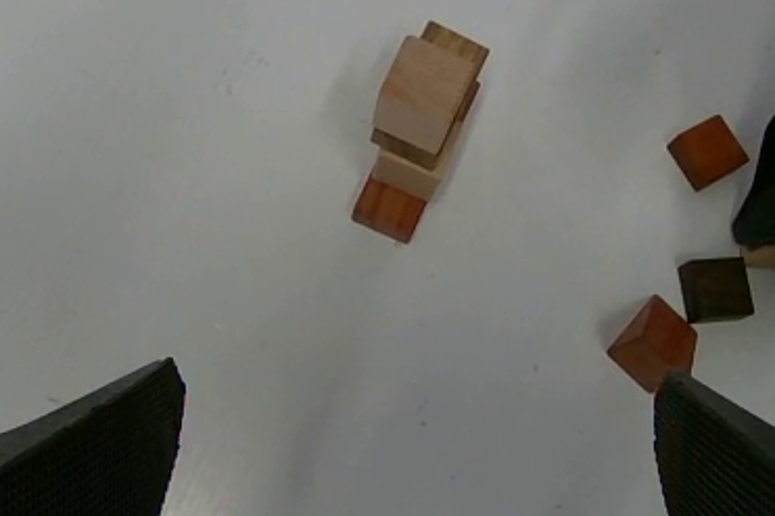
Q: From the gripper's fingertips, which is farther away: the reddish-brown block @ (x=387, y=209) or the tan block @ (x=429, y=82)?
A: The reddish-brown block
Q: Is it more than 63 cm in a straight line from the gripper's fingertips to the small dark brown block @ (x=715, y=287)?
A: No
